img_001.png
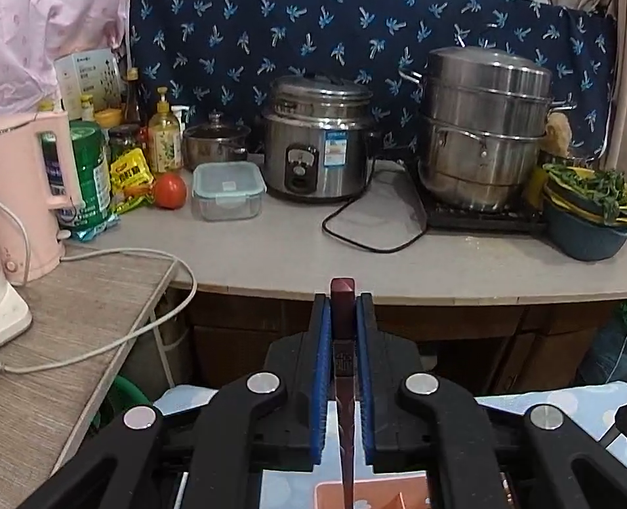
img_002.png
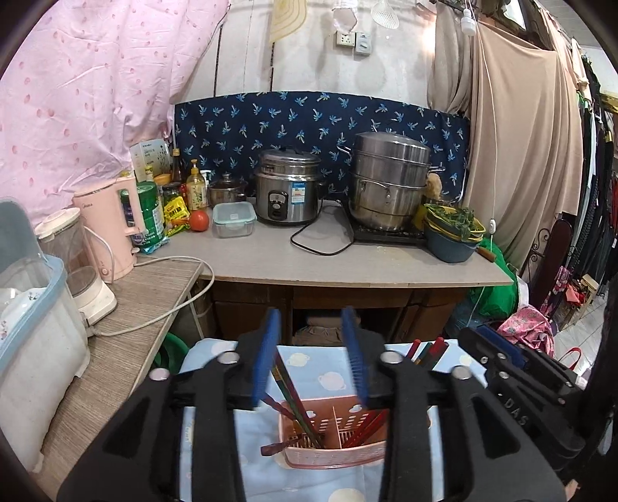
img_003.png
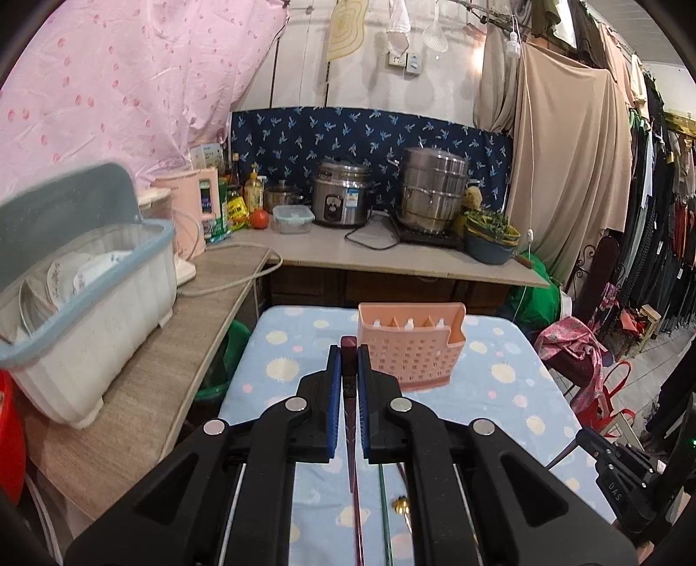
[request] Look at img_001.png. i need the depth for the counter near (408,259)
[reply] around 71.3 centimeters
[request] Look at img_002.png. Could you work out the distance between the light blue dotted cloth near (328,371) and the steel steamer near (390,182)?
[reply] around 58.0 centimeters
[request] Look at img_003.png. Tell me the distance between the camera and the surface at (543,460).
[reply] around 28.8 centimeters
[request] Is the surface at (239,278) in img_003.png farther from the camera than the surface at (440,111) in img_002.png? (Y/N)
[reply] N
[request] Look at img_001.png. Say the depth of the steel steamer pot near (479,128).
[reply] around 69.7 centimeters
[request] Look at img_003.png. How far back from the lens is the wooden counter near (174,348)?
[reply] around 38.5 centimeters
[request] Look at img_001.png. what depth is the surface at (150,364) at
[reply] around 70.3 centimeters
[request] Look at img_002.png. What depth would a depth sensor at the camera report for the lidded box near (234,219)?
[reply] around 75.4 centimeters
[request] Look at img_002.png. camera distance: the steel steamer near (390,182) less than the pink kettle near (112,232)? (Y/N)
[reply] N
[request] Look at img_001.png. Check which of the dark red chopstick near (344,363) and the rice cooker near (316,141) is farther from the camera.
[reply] the rice cooker
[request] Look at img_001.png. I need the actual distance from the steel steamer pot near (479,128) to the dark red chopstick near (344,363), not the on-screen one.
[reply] around 70.4 centimeters
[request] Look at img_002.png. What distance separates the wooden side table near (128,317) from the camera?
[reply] around 37.6 centimeters
